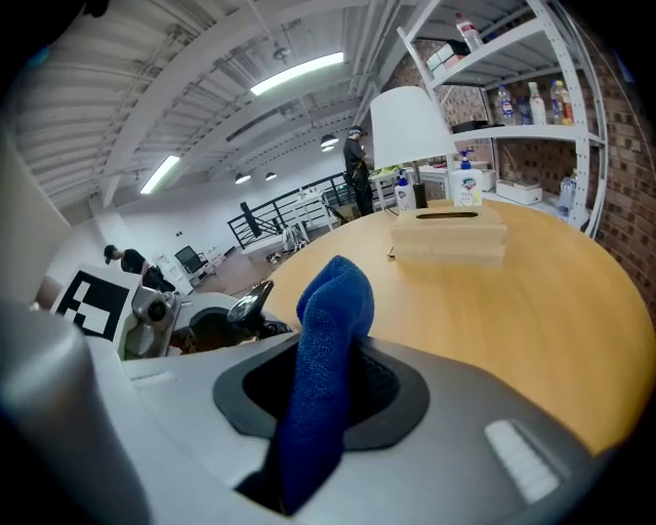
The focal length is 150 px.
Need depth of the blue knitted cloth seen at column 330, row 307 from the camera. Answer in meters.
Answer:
The depth is 0.086 meters.
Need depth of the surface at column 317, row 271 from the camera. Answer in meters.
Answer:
The depth is 0.439 meters.
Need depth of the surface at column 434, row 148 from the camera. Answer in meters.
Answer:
The depth is 0.233 meters.
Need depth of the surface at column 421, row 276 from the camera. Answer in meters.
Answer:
The depth is 0.274 meters.
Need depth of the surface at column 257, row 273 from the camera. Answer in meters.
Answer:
The depth is 2.435 meters.
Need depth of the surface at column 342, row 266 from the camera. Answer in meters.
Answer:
The depth is 0.097 meters.
